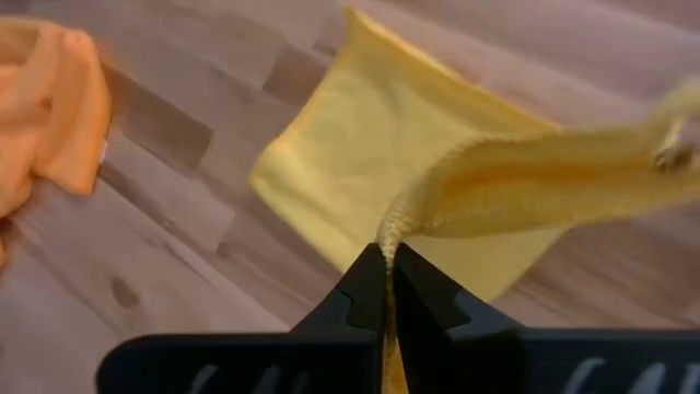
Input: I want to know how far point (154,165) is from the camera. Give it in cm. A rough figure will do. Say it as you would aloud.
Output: twenty-nine centimetres
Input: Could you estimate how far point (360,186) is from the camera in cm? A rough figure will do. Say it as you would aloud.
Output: twenty-four centimetres
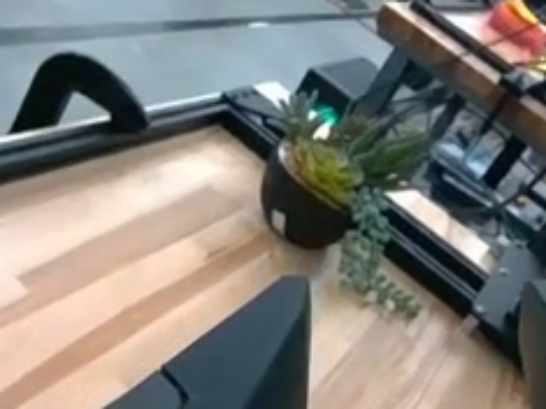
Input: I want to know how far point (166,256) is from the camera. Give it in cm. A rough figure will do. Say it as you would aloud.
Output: fifty-four centimetres
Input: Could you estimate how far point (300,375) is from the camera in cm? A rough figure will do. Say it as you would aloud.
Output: ten centimetres
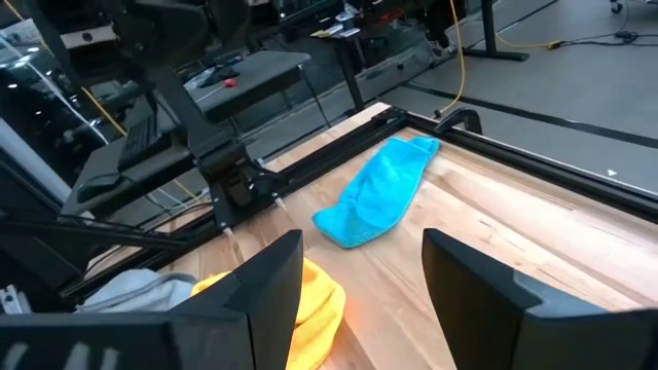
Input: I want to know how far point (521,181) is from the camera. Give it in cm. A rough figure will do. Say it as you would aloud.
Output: forty-six centimetres
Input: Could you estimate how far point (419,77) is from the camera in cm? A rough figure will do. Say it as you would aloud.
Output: three hundred thirty-eight centimetres
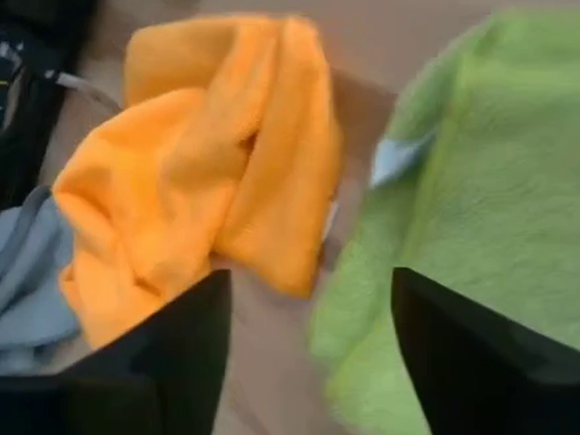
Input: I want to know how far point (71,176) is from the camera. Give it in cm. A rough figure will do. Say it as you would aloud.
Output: twenty-eight centimetres
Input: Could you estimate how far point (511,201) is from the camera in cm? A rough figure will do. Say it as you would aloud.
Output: sixteen centimetres
